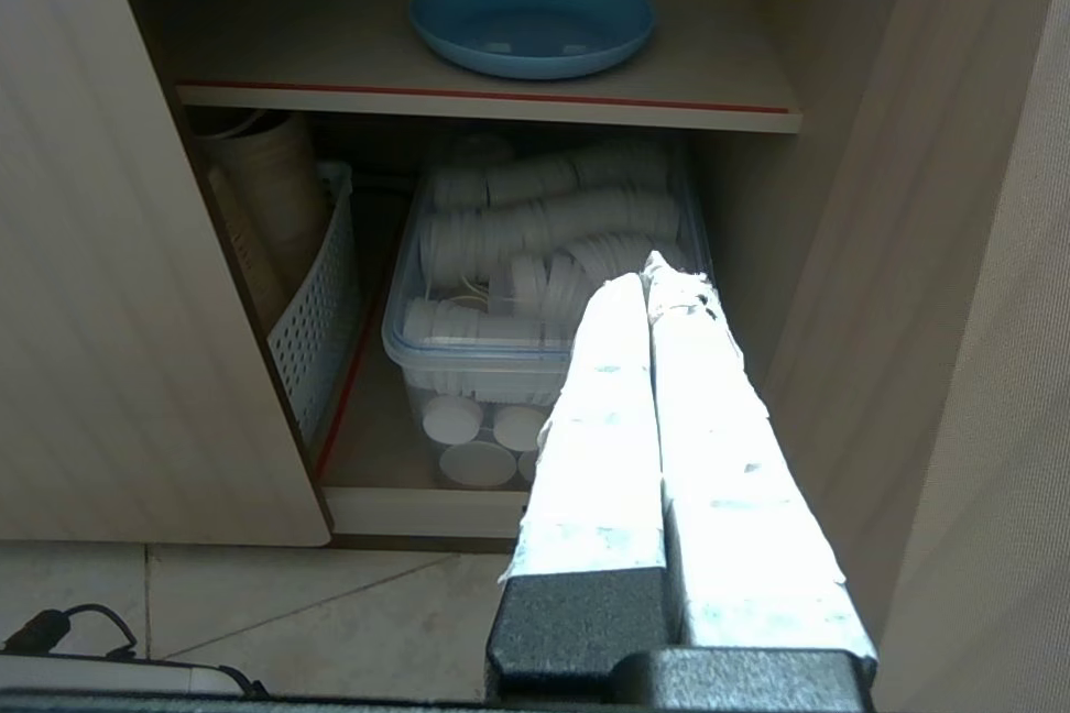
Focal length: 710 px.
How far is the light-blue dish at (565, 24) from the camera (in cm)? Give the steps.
Real span ≈ 19.3 cm
Edge pixels: (414, 24), (653, 24)
Span in pixels = 653 - 414 = 239 px
Distance from the camera = focal length · real span / span in pixels = 710 · 19.3 / 239 = 57.3 cm
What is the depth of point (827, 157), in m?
0.48
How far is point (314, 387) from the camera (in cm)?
76.7
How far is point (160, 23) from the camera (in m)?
0.57
